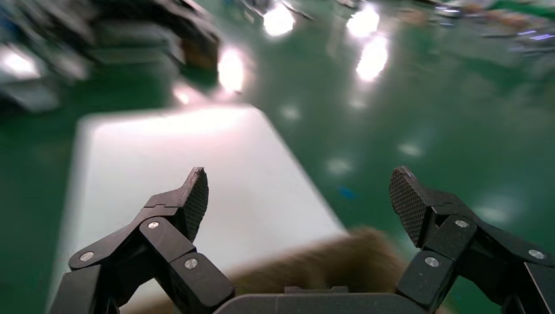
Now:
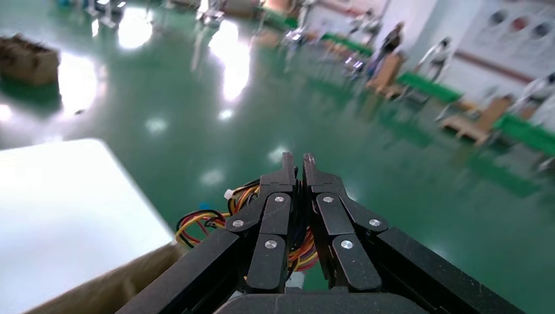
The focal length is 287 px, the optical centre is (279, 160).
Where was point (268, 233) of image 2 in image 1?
on the gripper
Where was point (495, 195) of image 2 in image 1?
out of view
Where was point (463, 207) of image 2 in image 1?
out of view
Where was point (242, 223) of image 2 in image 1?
on the gripper
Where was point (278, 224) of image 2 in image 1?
on the gripper
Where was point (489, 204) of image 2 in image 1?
out of view
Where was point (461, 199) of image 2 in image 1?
out of view
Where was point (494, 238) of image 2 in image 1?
out of view
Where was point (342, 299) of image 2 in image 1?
on the gripper
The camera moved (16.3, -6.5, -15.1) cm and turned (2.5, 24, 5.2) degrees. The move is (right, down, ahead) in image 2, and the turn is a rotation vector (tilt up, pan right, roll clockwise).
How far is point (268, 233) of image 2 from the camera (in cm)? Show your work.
Match in image 1: it moves with the camera, so can't triangulate
Estimated depth ≈ 9.3 cm
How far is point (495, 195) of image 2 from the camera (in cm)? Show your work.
Match in image 1: out of view, so can't triangulate
Estimated depth ≈ 323.7 cm
